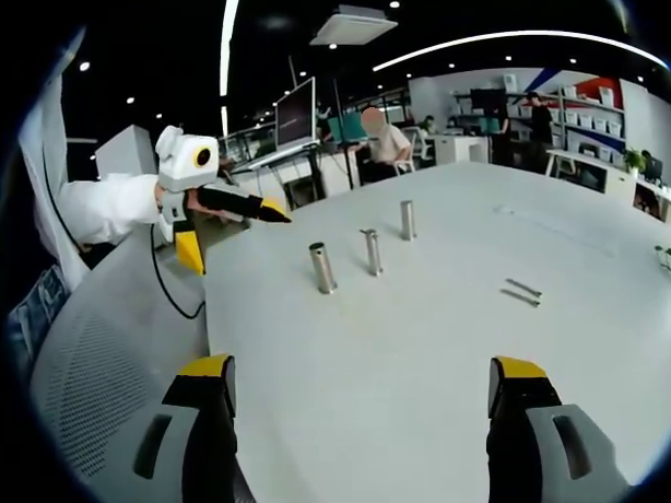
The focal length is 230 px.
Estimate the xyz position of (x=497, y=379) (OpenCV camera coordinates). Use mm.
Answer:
(68, 54, 70)

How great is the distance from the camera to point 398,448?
0.114m

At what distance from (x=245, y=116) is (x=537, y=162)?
606.0cm

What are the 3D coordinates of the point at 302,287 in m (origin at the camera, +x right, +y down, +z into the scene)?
(-0.046, 0.049, 0.317)

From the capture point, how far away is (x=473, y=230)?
35.8 centimetres

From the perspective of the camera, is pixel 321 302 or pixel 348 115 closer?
pixel 321 302

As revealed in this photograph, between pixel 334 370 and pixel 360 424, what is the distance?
0.060m

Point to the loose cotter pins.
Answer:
(531, 291)

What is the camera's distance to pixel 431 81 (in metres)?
4.480

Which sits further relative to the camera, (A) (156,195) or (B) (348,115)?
(B) (348,115)

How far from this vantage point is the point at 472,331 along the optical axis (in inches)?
7.37

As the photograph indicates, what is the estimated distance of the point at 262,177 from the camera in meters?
1.228

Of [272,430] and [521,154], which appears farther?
[521,154]

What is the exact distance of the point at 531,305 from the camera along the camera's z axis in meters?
0.185

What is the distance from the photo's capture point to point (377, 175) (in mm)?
2348

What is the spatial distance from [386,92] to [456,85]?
1.827m

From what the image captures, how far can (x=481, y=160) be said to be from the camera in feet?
10.113

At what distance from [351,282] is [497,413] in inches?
9.90
